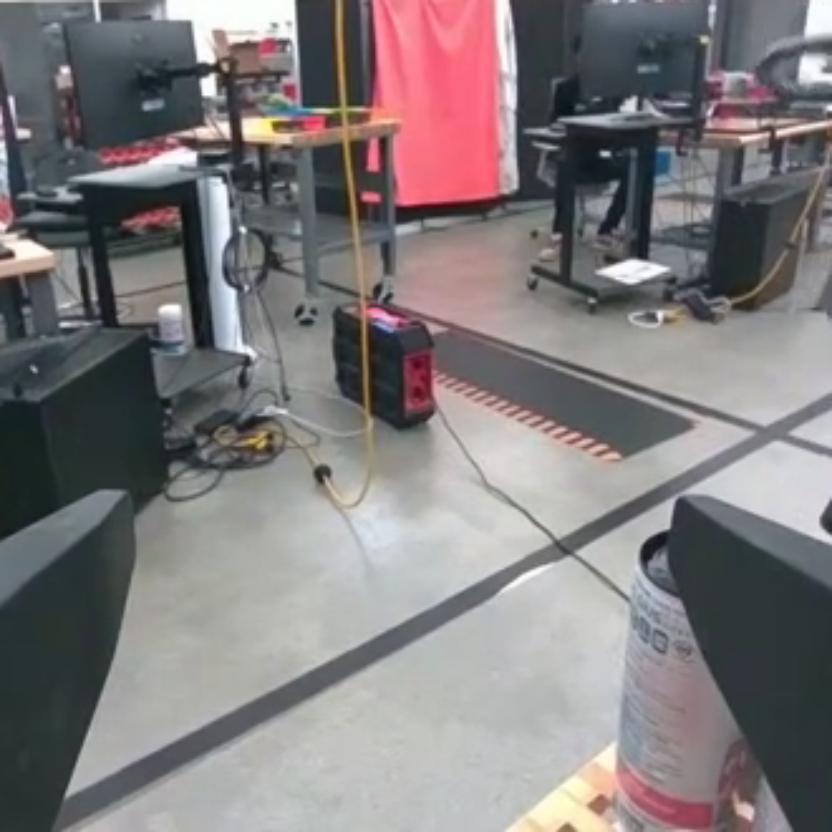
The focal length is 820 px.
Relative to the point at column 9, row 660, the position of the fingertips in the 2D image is higher.
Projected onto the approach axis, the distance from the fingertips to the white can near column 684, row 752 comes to 18.0 centimetres.
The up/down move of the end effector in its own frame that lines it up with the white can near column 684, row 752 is 21.4 centimetres down.
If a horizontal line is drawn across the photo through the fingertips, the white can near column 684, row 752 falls below it.
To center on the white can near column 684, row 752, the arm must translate right.
